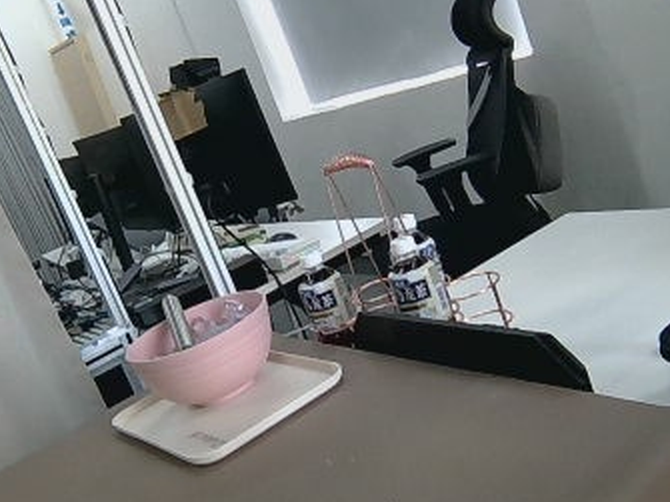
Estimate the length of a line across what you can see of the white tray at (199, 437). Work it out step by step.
Real span ≈ 26.5 cm
Opposite edges: (144, 441), (340, 373)
Span in the image = sqrt((340 - 144)^2 + (441 - 373)^2) = 207 px
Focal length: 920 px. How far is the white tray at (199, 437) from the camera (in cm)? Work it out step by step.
Depth = focal length * real span / span in the image = 920 * 26.5 / 207 = 117.8 cm
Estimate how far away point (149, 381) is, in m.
1.16
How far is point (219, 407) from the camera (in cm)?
116.5
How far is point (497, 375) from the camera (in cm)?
95.4
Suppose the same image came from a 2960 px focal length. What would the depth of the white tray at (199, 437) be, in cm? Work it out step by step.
Depth = focal length * real span / span in the image = 2960 * 26.5 / 207 = 378.9 cm
